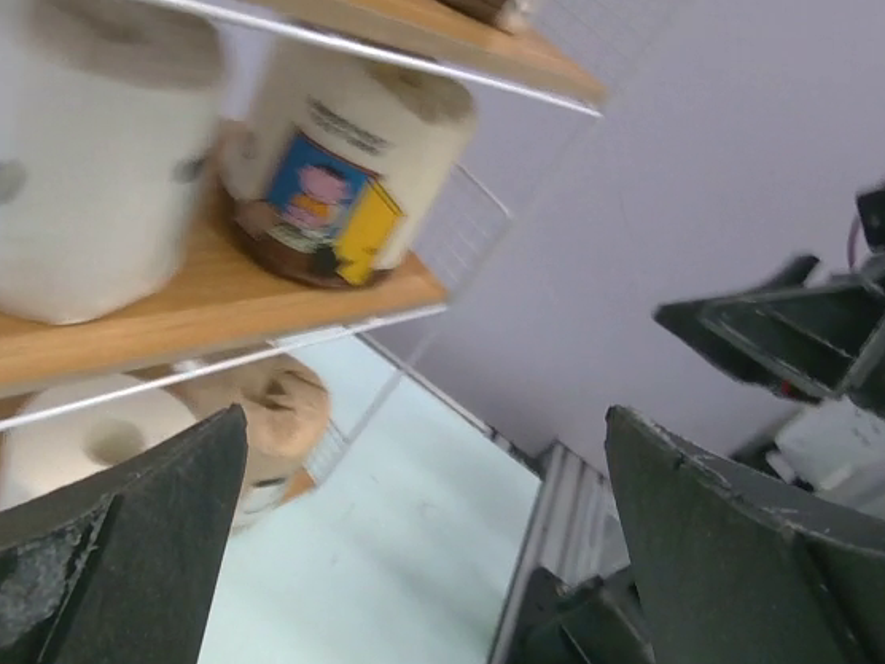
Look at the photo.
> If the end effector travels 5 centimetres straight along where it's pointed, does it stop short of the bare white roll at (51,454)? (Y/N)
Y.
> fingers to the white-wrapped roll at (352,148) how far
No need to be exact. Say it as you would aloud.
Nineteen centimetres.
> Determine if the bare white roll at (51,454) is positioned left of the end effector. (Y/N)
Y.
